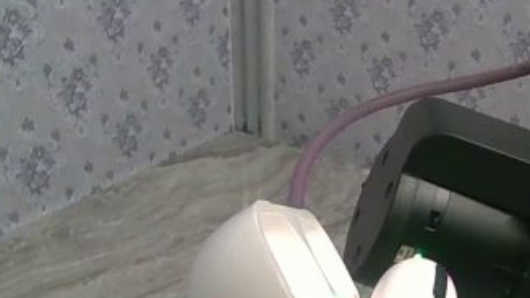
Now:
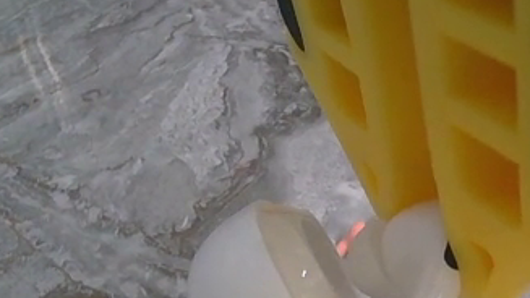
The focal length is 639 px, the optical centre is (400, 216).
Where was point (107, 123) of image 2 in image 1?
out of view
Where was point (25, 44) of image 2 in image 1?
hidden
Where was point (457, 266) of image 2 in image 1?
moved
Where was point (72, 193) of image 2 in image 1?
out of view
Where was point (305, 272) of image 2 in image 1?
moved
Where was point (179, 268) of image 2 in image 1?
out of view
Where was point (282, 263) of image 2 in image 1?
moved
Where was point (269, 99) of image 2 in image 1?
out of view
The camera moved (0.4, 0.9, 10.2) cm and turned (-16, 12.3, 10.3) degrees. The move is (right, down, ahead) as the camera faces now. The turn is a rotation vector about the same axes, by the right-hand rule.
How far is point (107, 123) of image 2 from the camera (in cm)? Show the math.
Same point in image 1: out of view, so can't triangulate
Estimated depth ≈ 39.8 cm
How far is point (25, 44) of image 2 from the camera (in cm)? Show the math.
Same point in image 1: hidden, so can't triangulate
Estimated depth ≈ 46.0 cm
